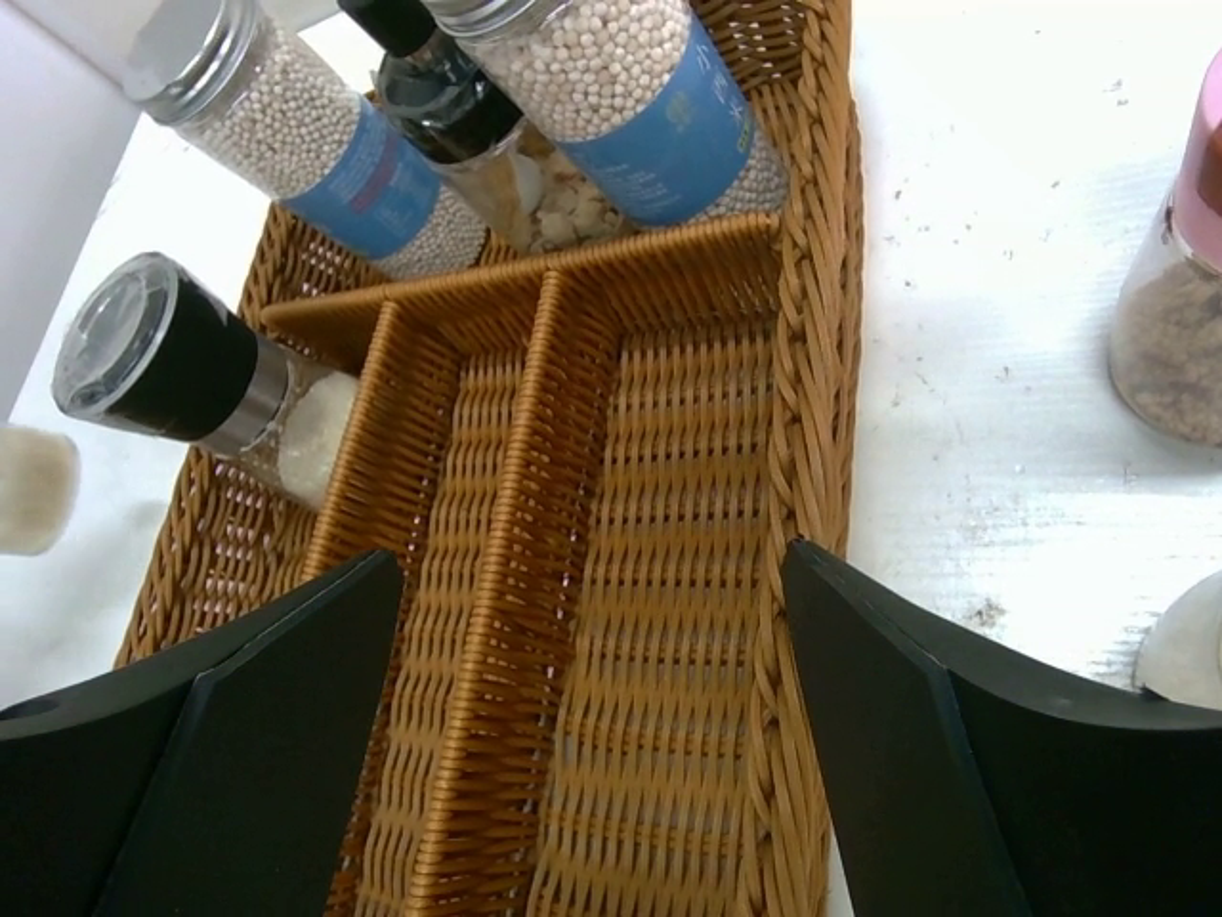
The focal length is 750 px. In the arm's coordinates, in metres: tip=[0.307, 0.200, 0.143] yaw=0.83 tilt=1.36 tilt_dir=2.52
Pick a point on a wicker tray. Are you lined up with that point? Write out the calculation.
Wicker tray: at (596, 434)
Where the gripper would land if lowered straight down: (778, 663)
Offset right in the image ≈ -0.059 m
Offset up in the image ≈ 0.093 m
Image right, in the arm's axes = (cos(yaw), sin(yaw)) = (cos(0.83), sin(0.83)) = (0.675, 0.738)
Image up, in the arm's axes = (-sin(yaw), cos(yaw)) = (-0.738, 0.675)
Move = offset right × image right + offset up × image up = -0.059 × (0.675, 0.738) + 0.093 × (-0.738, 0.675) = (-0.108, 0.019) m
Target = tip + move = (0.307, 0.200) + (-0.108, 0.019) = (0.199, 0.219) m
Distance to move = √((-0.108)² + 0.019²) = 0.110 m
Lined up (within 0.02 m)? 0.110 ≥ 0.02, so no
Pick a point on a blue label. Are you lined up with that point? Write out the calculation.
Blue label: at (379, 191)
Where the gripper would land if lowered straight down: (778, 663)
Offset right in the image ≈ -0.130 m
Offset up in the image ≈ 0.200 m
Image right, in the arm's axes = (cos(yaw), sin(yaw)) = (cos(0.83), sin(0.83)) = (0.675, 0.738)
Image up, in the arm's axes = (-sin(yaw), cos(yaw)) = (-0.738, 0.675)
Move = offset right × image right + offset up × image up = -0.130 × (0.675, 0.738) + 0.200 × (-0.738, 0.675) = (-0.235, 0.039) m
Target = tip + move = (0.307, 0.200) + (-0.235, 0.039) = (0.072, 0.239) m
Distance to move = √((-0.235)² + 0.039²) = 0.238 m
Lined up (within 0.02 m)? 0.238 ≥ 0.02, so no
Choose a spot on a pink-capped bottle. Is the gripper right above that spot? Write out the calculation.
Pink-capped bottle: at (1169, 314)
Where the gripper would land if lowered straight down: (778, 663)
Offset right in the image ≈ 0.120 m
Offset up in the image ≈ 0.063 m
Image right, in the arm's axes = (cos(yaw), sin(yaw)) = (cos(0.83), sin(0.83)) = (0.675, 0.738)
Image up, in the arm's axes = (-sin(yaw), cos(yaw)) = (-0.738, 0.675)
Move = offset right × image right + offset up × image up = 0.120 × (0.675, 0.738) + 0.063 × (-0.738, 0.675) = (0.035, 0.131) m
Target = tip + move = (0.307, 0.200) + (0.035, 0.131) = (0.342, 0.331) m
Distance to move = √(0.035² + 0.131²) = 0.136 m
Lined up (within 0.02 m)? 0.136 ≥ 0.02, so no
